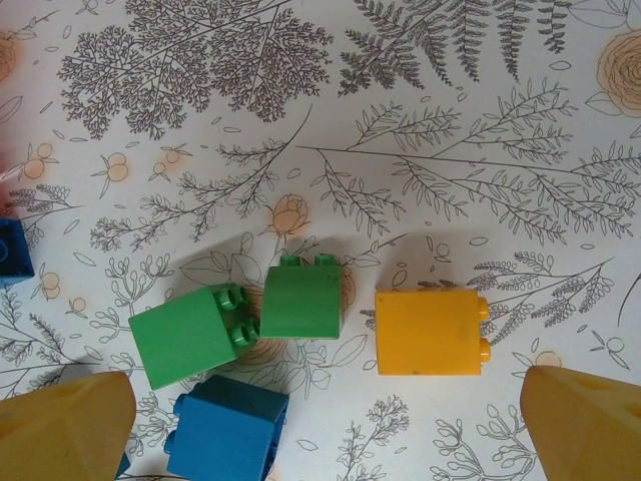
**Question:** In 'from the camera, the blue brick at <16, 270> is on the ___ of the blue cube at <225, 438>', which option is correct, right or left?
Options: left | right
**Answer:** left

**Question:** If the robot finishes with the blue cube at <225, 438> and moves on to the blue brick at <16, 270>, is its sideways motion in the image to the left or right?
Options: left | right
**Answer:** left

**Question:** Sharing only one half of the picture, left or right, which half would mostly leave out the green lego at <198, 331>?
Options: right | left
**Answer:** right

